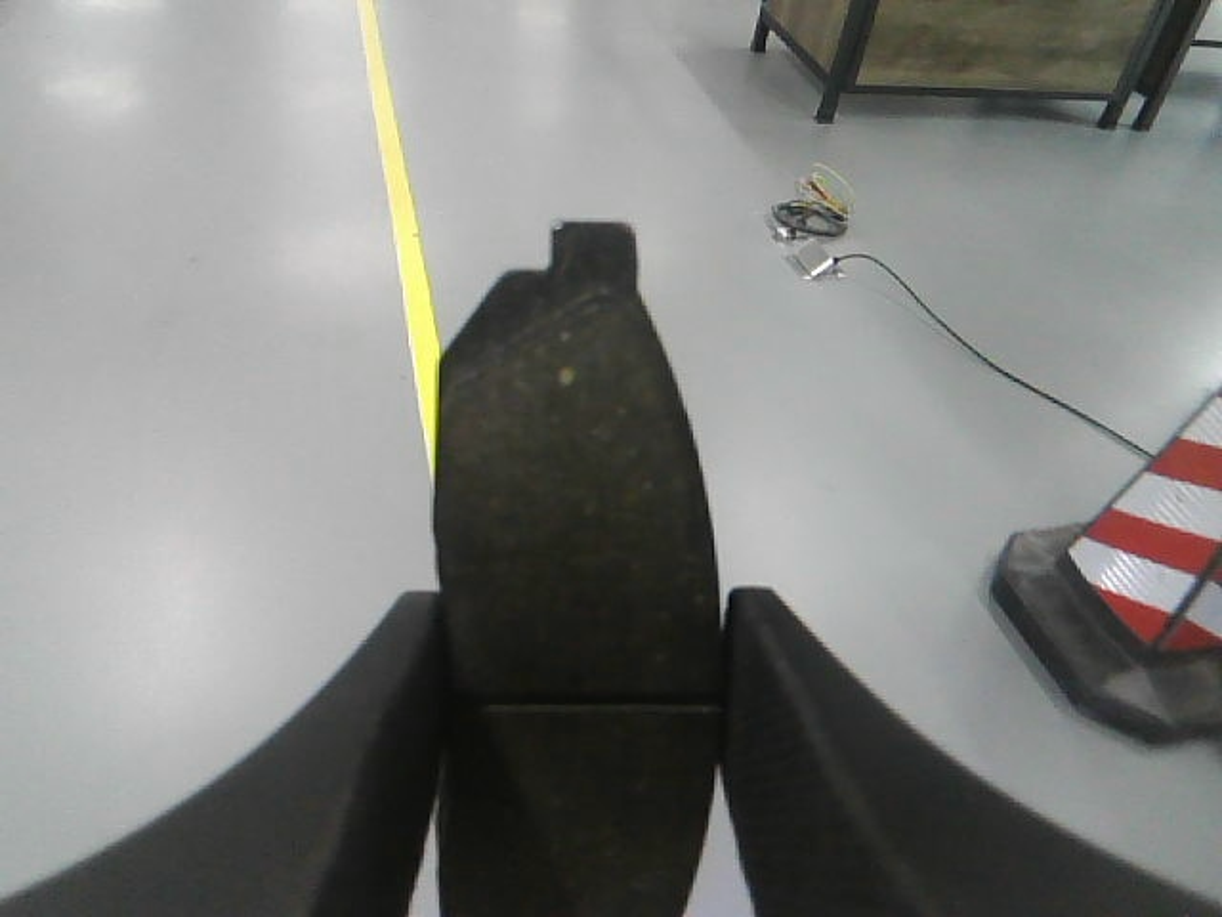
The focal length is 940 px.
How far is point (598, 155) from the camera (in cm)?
265.9
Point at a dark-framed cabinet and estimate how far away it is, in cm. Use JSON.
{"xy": [953, 41], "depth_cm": 297.1}
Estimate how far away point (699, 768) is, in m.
0.168
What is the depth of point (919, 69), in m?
3.021
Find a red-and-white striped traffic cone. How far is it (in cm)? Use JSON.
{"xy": [1146, 575], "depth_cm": 134.9}
